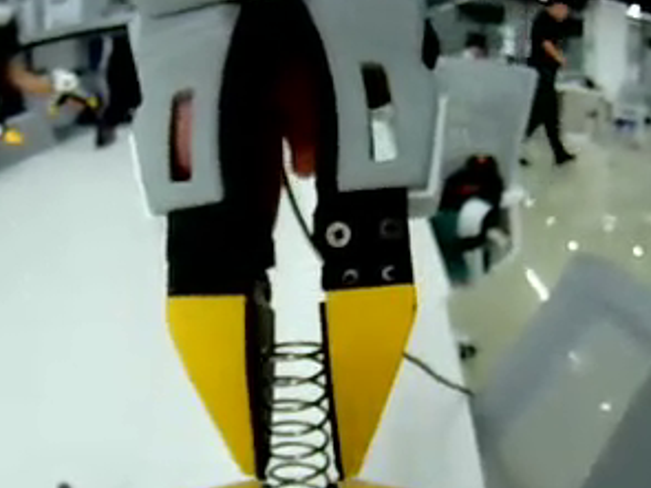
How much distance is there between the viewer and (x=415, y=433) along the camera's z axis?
13.63 inches

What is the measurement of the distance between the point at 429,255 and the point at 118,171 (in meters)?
0.803

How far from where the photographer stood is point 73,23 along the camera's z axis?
2.122m

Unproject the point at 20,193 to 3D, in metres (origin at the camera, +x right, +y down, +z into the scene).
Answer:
(-0.723, -0.129, 0.946)

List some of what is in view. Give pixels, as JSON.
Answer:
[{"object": "steel spring", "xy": [301, 438]}]

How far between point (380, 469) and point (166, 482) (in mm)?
157

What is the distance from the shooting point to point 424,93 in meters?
0.108

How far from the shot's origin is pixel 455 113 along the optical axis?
1.267m

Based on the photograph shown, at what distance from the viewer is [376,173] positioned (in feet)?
0.350

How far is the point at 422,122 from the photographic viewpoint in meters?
0.108

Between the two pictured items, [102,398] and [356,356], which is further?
[102,398]

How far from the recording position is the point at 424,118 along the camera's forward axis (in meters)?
0.108

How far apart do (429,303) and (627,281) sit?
0.268m

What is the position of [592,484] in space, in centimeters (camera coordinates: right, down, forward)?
(18.5, 15.9, 25.0)

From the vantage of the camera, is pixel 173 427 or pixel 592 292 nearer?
pixel 592 292

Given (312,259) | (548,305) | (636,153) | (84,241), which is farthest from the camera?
(636,153)

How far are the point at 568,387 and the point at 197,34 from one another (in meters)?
0.335

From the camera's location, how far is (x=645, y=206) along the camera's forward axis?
3.262m
